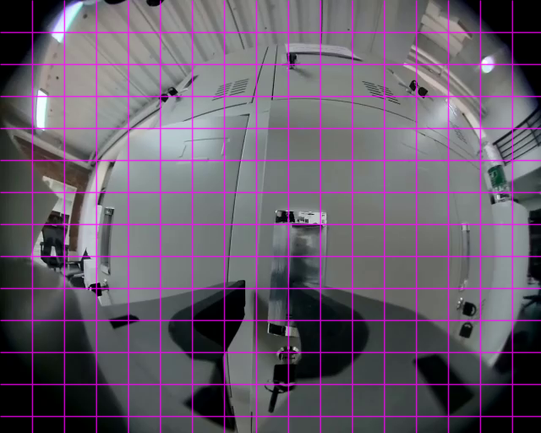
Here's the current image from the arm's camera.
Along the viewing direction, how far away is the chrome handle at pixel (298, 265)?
Close to 10.1 centimeters.
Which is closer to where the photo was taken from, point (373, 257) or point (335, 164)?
That would be point (373, 257).
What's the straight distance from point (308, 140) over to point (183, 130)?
It's about 18.1 centimeters.
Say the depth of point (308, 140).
Estimated at 12.8 centimeters.
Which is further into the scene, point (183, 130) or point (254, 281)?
Point (183, 130) is more distant.
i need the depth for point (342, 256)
10.1 centimeters.
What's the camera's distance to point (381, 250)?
9.6 centimeters or so.
